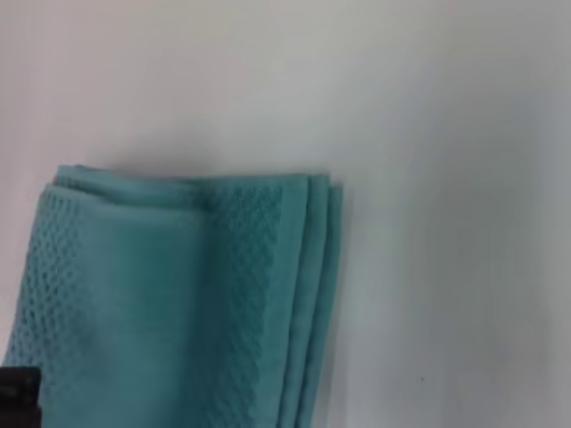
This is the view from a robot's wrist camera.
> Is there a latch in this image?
no
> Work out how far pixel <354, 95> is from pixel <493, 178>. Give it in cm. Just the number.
7.3
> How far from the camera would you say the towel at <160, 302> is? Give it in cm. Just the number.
25.5
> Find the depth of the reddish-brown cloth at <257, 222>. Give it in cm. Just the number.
can't see any reddish-brown cloth
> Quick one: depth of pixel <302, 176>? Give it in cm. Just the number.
25.8
